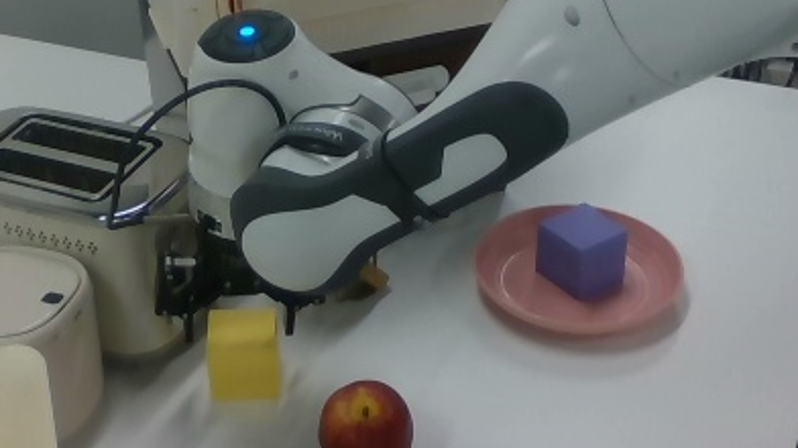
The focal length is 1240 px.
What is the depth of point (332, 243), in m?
0.808
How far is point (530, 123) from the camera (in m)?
0.716
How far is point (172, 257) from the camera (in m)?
1.061
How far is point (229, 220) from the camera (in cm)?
96.5
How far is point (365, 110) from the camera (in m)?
0.872
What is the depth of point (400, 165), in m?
0.760
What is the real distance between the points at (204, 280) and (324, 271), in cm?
25.0
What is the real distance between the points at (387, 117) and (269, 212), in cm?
12.1
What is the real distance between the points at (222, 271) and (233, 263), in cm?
1.6
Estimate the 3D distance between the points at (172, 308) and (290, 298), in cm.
10.4
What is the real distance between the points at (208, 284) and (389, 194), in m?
0.324
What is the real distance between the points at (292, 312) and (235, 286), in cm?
7.5
